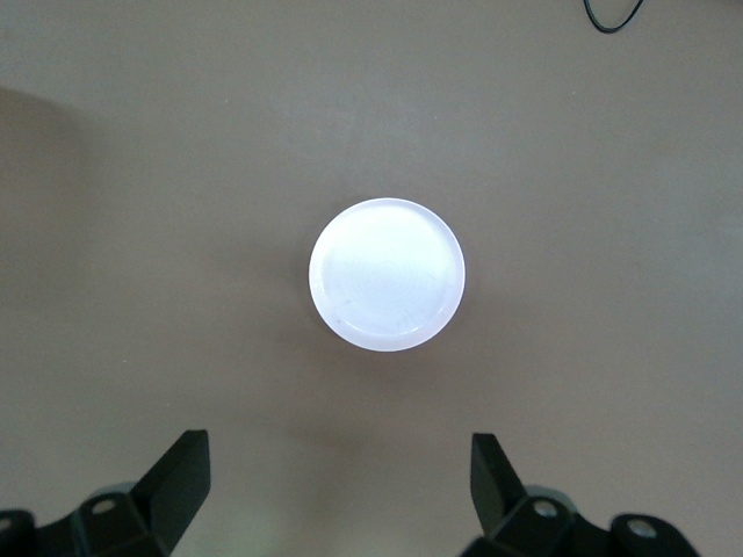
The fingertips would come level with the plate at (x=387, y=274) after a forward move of 39.0 centimeters.
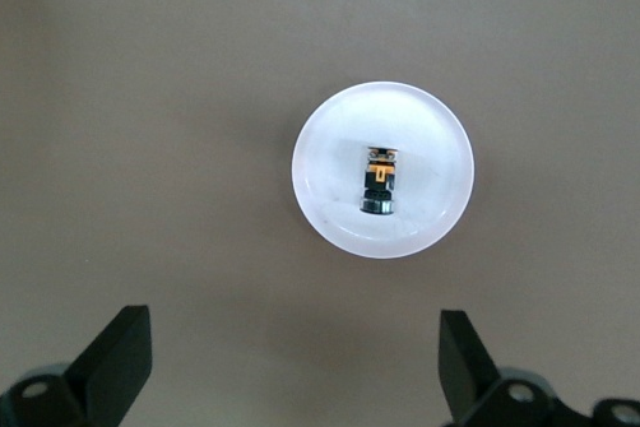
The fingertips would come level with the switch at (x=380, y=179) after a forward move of 32.8 centimeters.
